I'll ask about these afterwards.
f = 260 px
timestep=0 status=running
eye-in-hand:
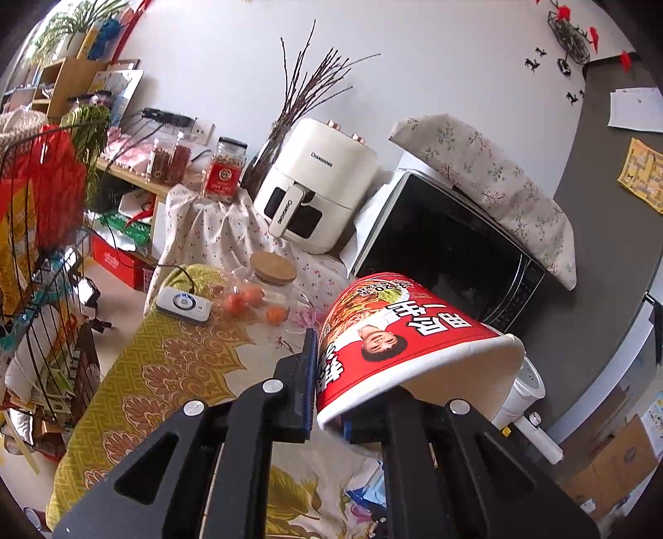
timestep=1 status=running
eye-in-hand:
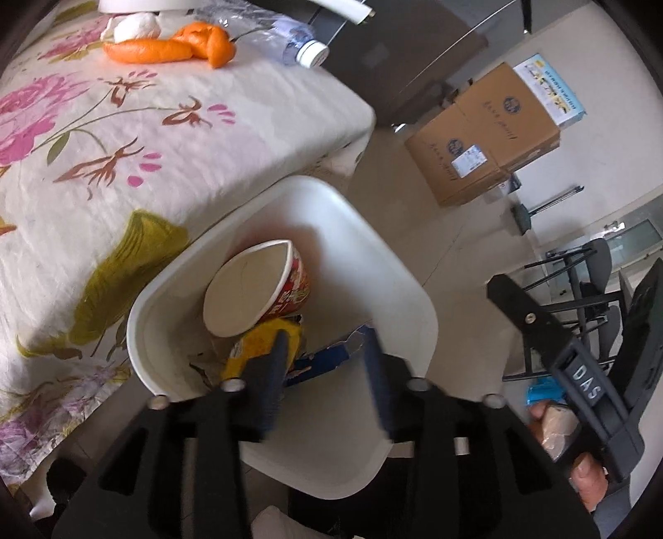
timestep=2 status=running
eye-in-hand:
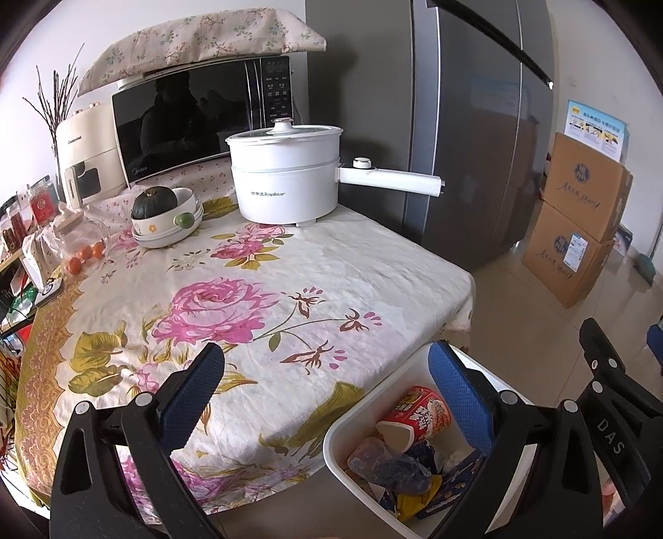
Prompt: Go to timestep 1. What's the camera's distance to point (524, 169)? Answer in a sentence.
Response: The estimated depth of point (524, 169) from the camera is 1683 millimetres.

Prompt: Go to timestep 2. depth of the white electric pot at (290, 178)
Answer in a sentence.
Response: Relative to the camera, the white electric pot at (290, 178) sits at a depth of 413 millimetres.

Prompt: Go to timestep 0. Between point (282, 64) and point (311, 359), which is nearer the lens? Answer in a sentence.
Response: Of point (311, 359) and point (282, 64), the shallower in depth is point (311, 359).

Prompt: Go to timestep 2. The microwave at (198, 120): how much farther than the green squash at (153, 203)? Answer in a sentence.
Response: The camera's distance to the microwave at (198, 120) is greater than its distance to the green squash at (153, 203) by 62 millimetres.

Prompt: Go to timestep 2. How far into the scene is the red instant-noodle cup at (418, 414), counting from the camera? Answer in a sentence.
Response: Along the camera's viewing axis, the red instant-noodle cup at (418, 414) is 287 millimetres out.

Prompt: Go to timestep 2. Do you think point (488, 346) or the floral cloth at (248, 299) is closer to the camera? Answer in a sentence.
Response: Of point (488, 346) and the floral cloth at (248, 299), the one in front from the camera's view is the floral cloth at (248, 299).

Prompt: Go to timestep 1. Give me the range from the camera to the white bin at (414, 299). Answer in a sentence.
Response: Seen from the camera, the white bin at (414, 299) lies at a depth of 259 millimetres.

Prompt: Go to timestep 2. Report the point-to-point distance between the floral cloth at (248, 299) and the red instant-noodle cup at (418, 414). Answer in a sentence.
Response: From the floral cloth at (248, 299) to the red instant-noodle cup at (418, 414) it is 276 millimetres.

